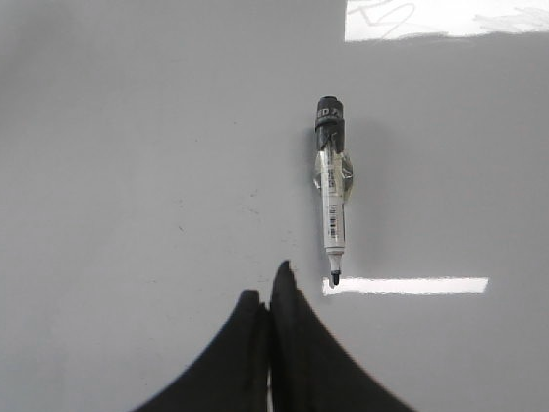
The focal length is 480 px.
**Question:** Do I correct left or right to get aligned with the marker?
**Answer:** right

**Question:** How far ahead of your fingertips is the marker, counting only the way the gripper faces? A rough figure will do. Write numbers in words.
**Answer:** two hundred thirty millimetres

